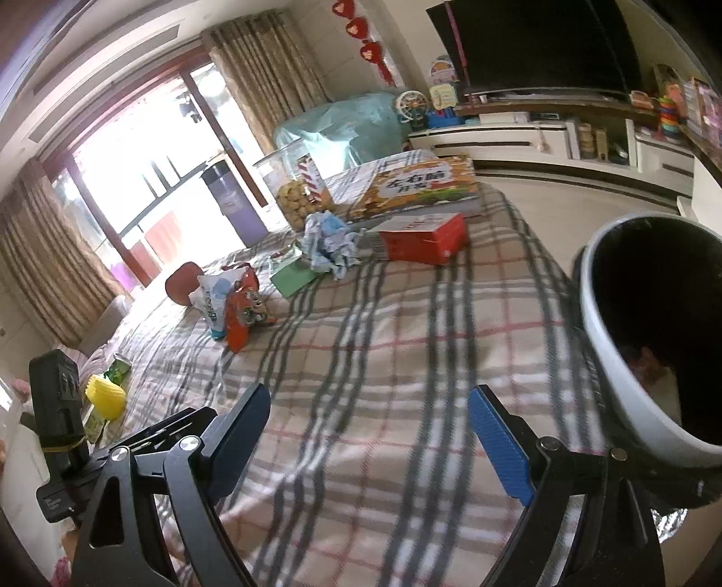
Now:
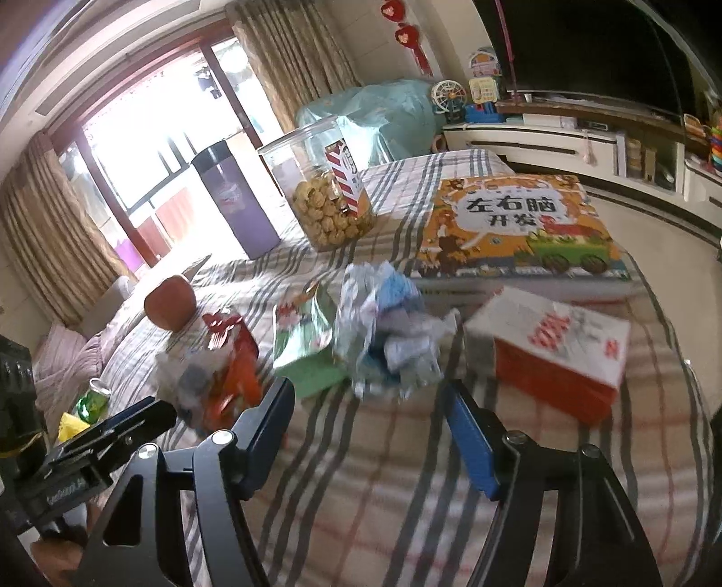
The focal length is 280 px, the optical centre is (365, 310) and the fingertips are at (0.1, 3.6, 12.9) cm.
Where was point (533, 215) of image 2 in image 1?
[427, 182]
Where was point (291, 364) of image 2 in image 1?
[280, 272]
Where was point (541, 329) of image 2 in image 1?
[407, 226]
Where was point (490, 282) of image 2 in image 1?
[387, 216]
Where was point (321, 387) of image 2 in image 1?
[297, 288]
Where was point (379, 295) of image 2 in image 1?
[323, 224]
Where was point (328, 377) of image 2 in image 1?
[302, 280]
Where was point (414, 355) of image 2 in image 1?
[339, 246]
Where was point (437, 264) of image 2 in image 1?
[362, 216]
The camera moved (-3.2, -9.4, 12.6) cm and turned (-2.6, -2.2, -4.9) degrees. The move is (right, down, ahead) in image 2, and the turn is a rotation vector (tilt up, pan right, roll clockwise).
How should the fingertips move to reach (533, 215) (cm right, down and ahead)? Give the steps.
Match in image 1: (427, 182)
Lens distortion: too large to triangulate
Depth: about 18.9 cm
Right of the camera: about 13.7 cm
Down from the camera: about -7.8 cm
From the fingertips = (right, down, depth) - fingertips = (13.7, -7.8, 18.9) - (0.1, 3.6, 12.9) = (13.6, -11.4, 6.0) cm
Would the fingertips close on that exact spot? no
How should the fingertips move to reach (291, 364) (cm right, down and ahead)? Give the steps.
Match in image 1: (280, 272)
Lens distortion: small
With the camera's turn undone = (280, 272) rotated by (2.6, 2.2, 4.9) degrees = (295, 253)
Parallax in y = 253 - 364 = -111 px
Pixels from centre = 253 - 310 = -57 px
Depth = (focal length * move down - pixels from centre * move ahead) / parallax = (280 * (-9.4) - (-57) * 12.6) / (-111) = (-2632 - (-718.2)) / (-111) = -1913.8 / (-111) = 17.2 cm
Right of the camera: about -4.8 cm
Down from the camera: about 3.5 cm
From the fingertips = (right, down, depth) - fingertips = (-4.8, 3.5, 17.2) - (0.1, 3.6, 12.9) = (-4.9, -0.1, 4.3) cm
Would the fingertips close on that exact spot? no
